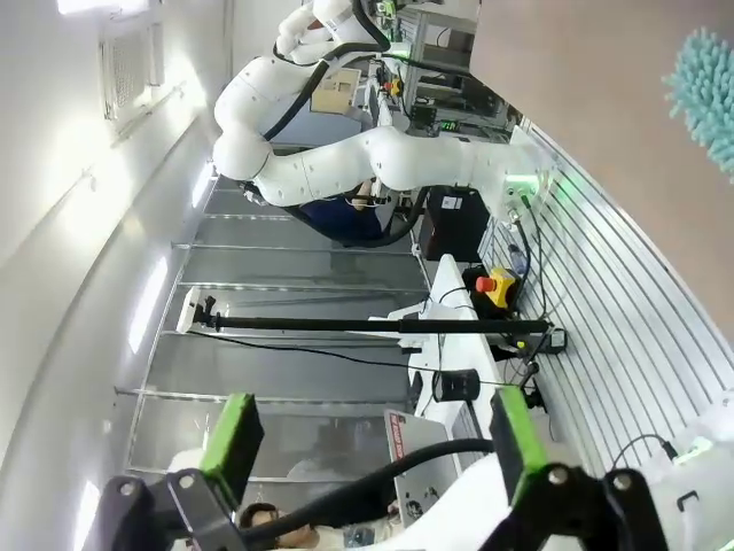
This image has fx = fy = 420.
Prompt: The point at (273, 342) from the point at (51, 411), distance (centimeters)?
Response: 220.9 cm.

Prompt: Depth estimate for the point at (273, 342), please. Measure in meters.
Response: 3.879 m.

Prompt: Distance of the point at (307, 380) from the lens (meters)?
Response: 3.725 m.

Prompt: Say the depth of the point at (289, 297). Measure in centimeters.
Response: 423.6 cm.

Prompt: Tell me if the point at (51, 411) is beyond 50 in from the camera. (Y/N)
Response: Y.

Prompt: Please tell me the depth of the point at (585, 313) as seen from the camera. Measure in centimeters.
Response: 73.1 cm.

